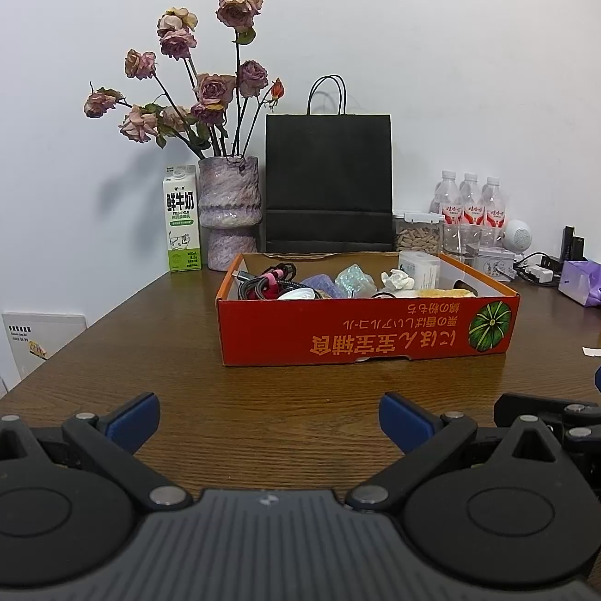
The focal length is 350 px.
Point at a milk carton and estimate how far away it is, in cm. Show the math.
Pixel: (181, 220)
Endpoints: (165, 219), (198, 217)
Apparent span = √((198 − 165)² + (219 − 217)²) = 33 px
Real span ≈ 7.2 cm
Depth = focal length × real span ÷ apparent span = 350 × 7.2 ÷ 33 = 76.4 cm
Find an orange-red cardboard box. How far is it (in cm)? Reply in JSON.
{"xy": [365, 331], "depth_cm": 32.3}
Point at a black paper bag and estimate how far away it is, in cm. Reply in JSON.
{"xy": [328, 183], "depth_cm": 64.4}
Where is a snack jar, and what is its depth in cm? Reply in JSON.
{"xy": [419, 234], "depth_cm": 65.0}
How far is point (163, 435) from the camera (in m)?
0.25
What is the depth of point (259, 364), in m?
0.34
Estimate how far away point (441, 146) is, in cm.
67.3
